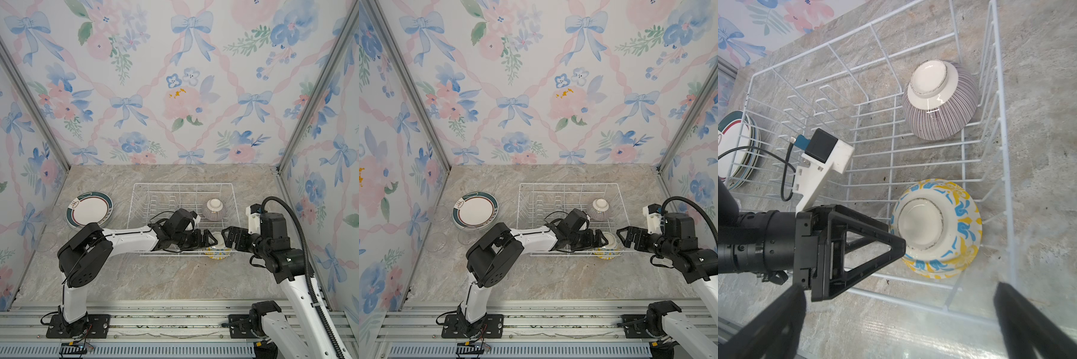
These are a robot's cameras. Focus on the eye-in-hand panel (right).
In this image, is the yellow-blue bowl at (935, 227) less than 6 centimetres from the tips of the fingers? no
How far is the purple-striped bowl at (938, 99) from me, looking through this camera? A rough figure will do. Around 26 centimetres.
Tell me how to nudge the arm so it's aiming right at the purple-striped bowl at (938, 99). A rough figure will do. Translate 5 centimetres right and 6 centimetres up.
